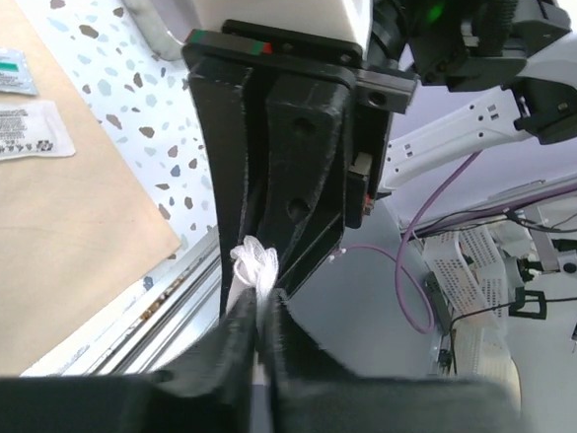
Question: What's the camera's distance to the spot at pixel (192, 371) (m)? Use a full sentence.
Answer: The spot at pixel (192, 371) sits 0.071 meters from the camera.

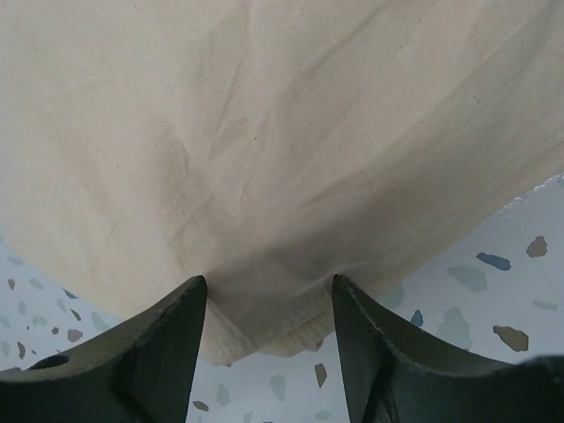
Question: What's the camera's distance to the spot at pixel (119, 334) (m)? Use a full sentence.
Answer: The spot at pixel (119, 334) sits 0.090 meters from the camera.

